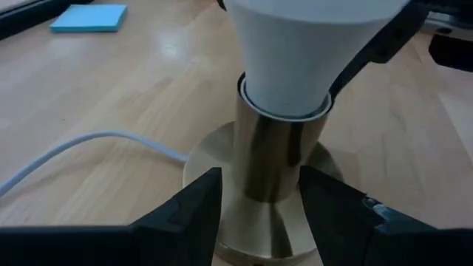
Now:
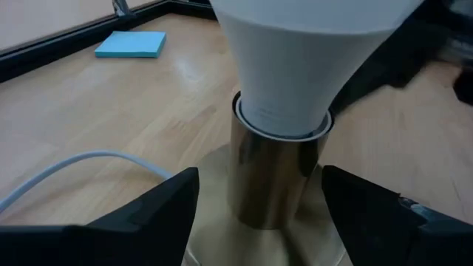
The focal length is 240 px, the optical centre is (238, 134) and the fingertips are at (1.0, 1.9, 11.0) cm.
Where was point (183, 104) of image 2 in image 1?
[140, 76]
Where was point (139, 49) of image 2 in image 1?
[97, 23]
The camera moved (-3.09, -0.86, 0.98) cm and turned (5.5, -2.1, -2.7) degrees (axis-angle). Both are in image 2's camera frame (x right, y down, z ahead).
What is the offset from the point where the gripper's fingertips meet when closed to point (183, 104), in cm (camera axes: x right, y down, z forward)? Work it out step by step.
In image 1: (140, 76)
Lens distortion: small
Corrected for the turn = (140, 76) rotated by (-5.5, 2.1, 2.7) degrees = (154, 96)
Disparity in x = 154 − 183 = -29 px
Pixels from centre = 154 − 238 = -84 px
Depth = (focal length × move right − pixels from centre × move ahead) / disparity = (240 × (-3.09) − (-84) × 0.98) / (-29) = (-741.6 − (-82.32)) / (-29) = -659.28 / (-29) = 22.7 cm
Right of the camera = (x − centre x) × depth / focal length = (183 − 238) × 22.7 / 240 = -5.2 cm
Down from the camera = (y − centre y) × depth / focal length = (104 − 134) × 22.7 / 240 = -2.8 cm
Offset = (right, down, depth) − fingertips = (-5.2, -2.8, 22.7) − (1.0, 1.9, 11.0) = (-6.2, -4.7, 11.7) cm
Between the fingers? no
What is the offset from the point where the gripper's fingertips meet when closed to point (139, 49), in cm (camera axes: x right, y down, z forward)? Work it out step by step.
In image 1: (97, 23)
Lens distortion: small
Corrected for the turn = (97, 23) rotated by (-5.5, 2.1, 2.7) degrees = (118, 46)
Disparity in x = 118 − 139 = -21 px
Pixels from centre = 118 − 238 = -120 px
Depth = (focal length × move right − pixels from centre × move ahead) / disparity = (240 × (-3.09) − (-120) × 0.98) / (-21) = (-741.6 − (-117.6)) / (-21) = -624 / (-21) = 29.7 cm
Right of the camera = (x − centre x) × depth / focal length = (139 − 238) × 29.7 / 240 = -12.3 cm
Down from the camera = (y − centre y) × depth / focal length = (49 − 134) × 29.7 / 240 = -10.5 cm
Offset = (right, down, depth) − fingertips = (-12.3, -10.5, 29.7) − (1.0, 1.9, 11.0) = (-13.3, -12.4, 18.7) cm
Between the fingers? no
